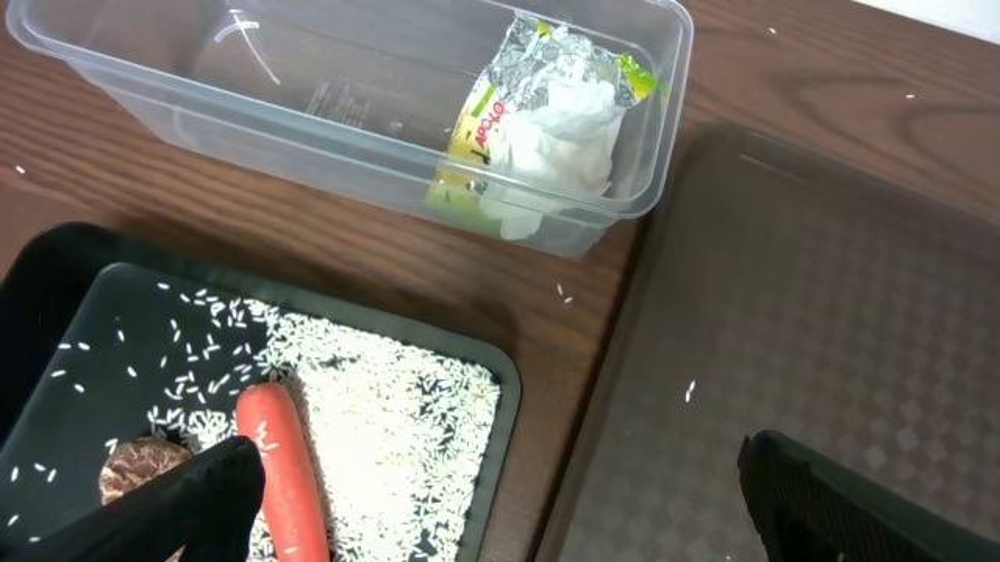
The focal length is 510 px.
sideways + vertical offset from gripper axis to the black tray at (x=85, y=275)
Left 241 millimetres, down 52 millimetres

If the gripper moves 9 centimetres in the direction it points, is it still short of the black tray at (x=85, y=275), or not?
Yes

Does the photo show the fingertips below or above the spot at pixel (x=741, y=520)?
Above

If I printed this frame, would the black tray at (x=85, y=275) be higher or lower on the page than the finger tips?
Higher

